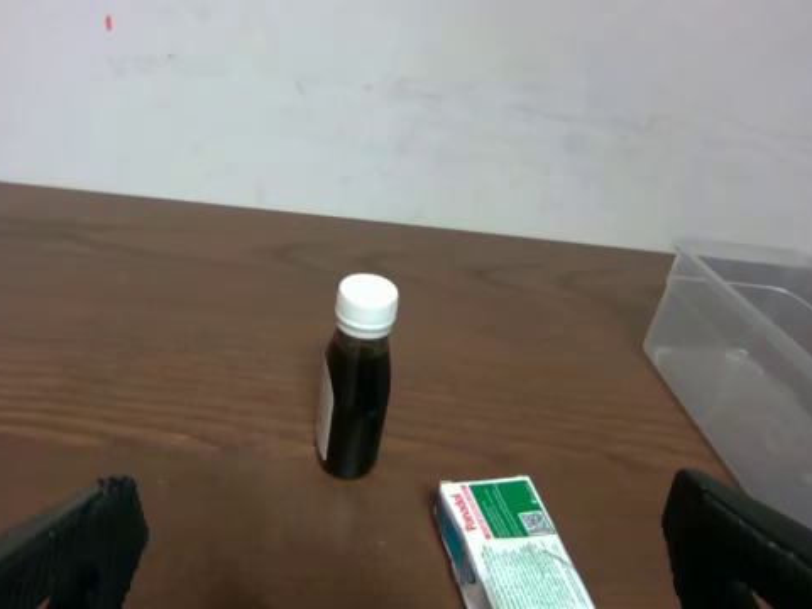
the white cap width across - 2.8 cm
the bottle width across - 3.4 cm
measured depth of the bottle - 27.7 cm
